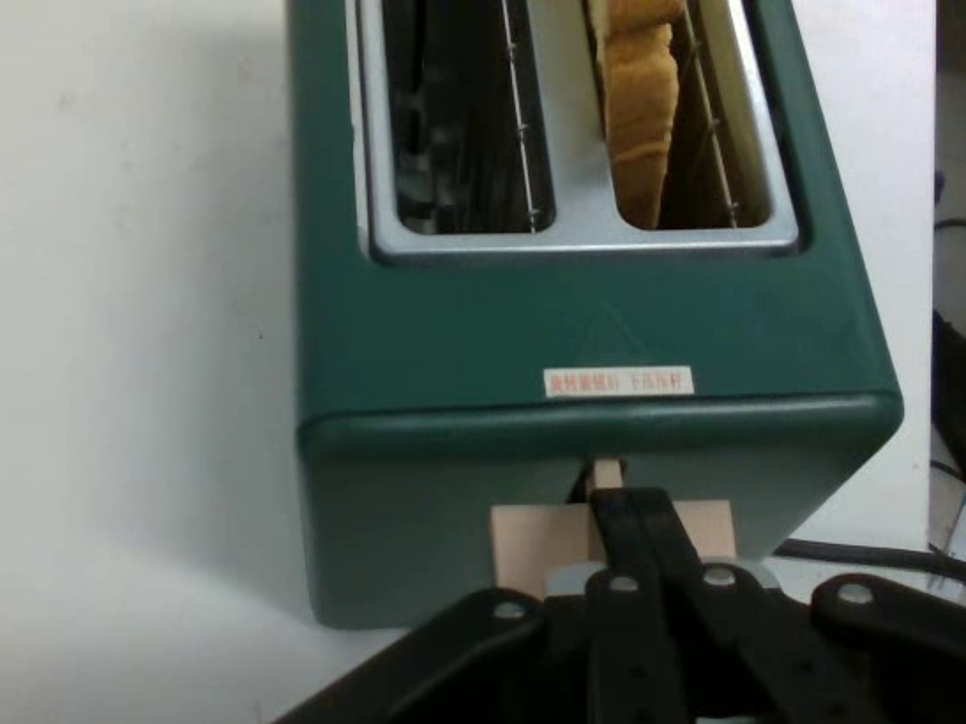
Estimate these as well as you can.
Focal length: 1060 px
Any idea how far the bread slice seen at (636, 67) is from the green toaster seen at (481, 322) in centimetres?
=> About 6.4cm.
